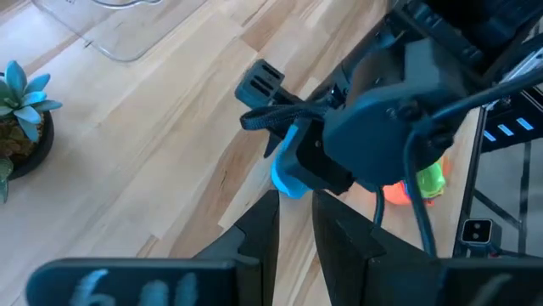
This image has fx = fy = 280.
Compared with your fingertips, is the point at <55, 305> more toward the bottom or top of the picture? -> bottom
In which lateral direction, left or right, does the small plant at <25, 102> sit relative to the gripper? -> left
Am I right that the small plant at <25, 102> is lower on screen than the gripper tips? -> no
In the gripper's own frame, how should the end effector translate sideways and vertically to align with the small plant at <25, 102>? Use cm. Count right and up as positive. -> [-20.9, 2.1]
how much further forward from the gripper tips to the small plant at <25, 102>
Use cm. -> 12.2
